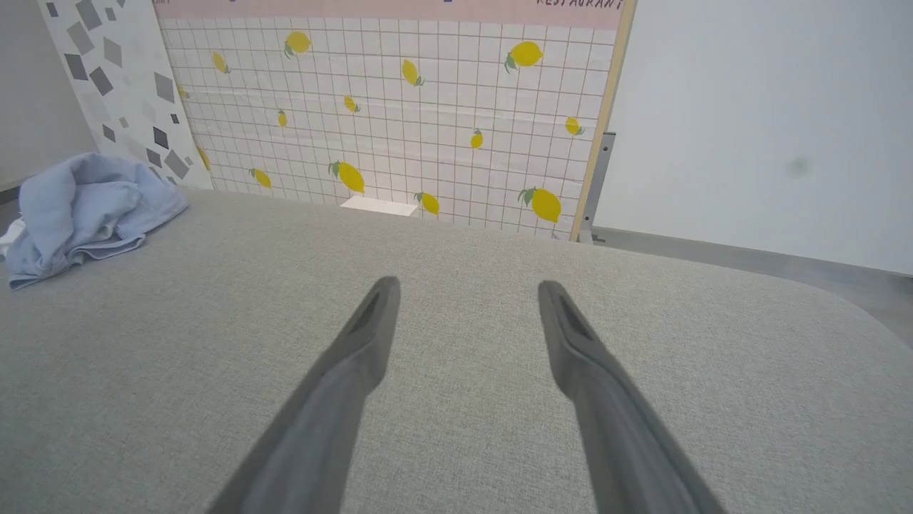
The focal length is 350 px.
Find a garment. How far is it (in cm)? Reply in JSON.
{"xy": [96, 200], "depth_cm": 40.1}
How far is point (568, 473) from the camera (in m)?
0.22
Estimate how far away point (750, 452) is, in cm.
23.3
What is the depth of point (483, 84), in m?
0.85
